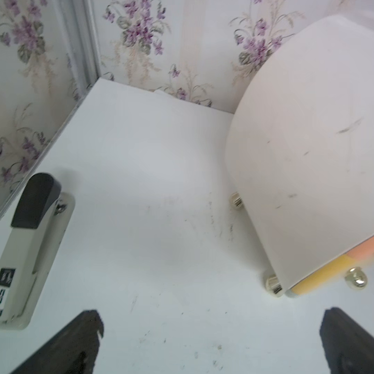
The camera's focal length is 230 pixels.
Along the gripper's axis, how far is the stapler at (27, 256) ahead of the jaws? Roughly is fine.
Still 5 inches.

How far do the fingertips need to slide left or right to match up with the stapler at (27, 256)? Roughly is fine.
My estimate is 7 inches left.

